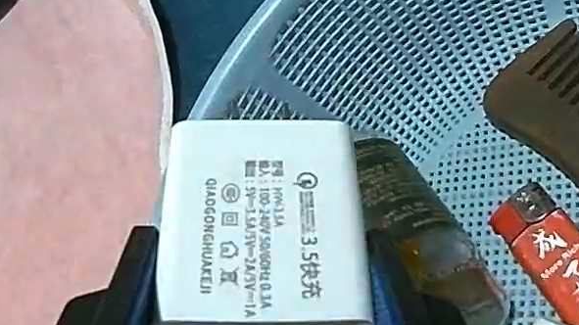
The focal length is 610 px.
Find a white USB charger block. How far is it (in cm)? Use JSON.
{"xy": [263, 246], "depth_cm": 10.8}
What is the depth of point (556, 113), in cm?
20.2
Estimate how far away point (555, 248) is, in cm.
17.9
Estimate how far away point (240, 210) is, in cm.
11.2
